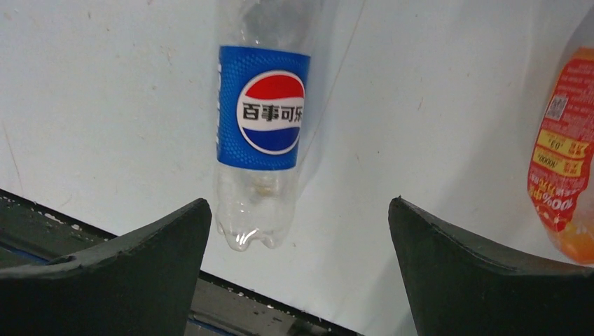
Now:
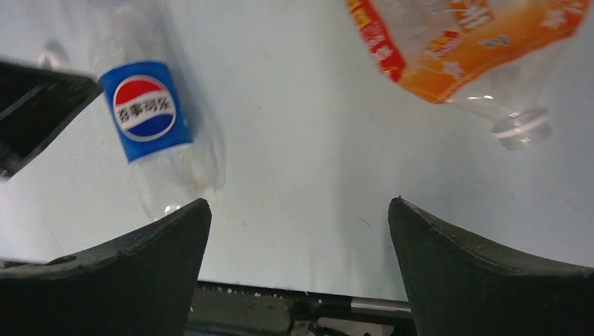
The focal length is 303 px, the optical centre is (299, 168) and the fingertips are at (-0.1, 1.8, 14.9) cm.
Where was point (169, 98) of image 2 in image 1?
[302, 108]
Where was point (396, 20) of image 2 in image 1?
out of view
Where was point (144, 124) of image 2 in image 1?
[271, 134]
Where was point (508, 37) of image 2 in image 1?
out of view
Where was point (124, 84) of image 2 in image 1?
[270, 75]
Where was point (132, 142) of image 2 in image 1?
[246, 145]
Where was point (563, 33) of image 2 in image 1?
out of view
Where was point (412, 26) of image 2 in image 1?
out of view
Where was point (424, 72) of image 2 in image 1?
[586, 237]
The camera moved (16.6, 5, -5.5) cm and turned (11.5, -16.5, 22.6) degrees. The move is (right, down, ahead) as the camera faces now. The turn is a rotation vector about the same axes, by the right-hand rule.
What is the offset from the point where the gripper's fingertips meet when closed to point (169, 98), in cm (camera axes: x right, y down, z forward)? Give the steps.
Match in image 1: (302, 108)
Lens distortion: small
Corrected for the turn = (302, 108) rotated by (-11.5, 16.5, -22.6) degrees = (377, 154)
Parallax in x = 377 - 169 = 208 px
Pixels from centre = 377 - 299 = 78 px
Depth = (focal length * move right - pixels from centre * move ahead) / parallax = (303 * 16.6 - 78 * (-5.5)) / 208 = (5029.8 - (-429)) / 208 = 5458.8 / 208 = 26.2 cm
Right of the camera: about -11.4 cm
Down from the camera: about -6.1 cm
Offset = (right, down, depth) - fingertips = (-11.4, -6.1, 26.2) - (-0.1, 1.8, 14.9) = (-11.3, -7.9, 11.3) cm
Between the fingers? no
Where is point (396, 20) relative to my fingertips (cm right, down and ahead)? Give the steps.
Match in image 1: out of view, so can't triangulate
Estimated depth: about 18.3 cm
Right of the camera = (x - centre x) * depth / focal length = (396 - 299) * 18.3 / 303 = 5.9 cm
Down from the camera = (y - centre y) * depth / focal length = (20 - 168) * 18.3 / 303 = -8.9 cm
Offset = (right, down, depth) - fingertips = (5.9, -8.9, 18.3) - (-0.1, 1.8, 14.9) = (6.0, -10.7, 3.4) cm
Between the fingers? no
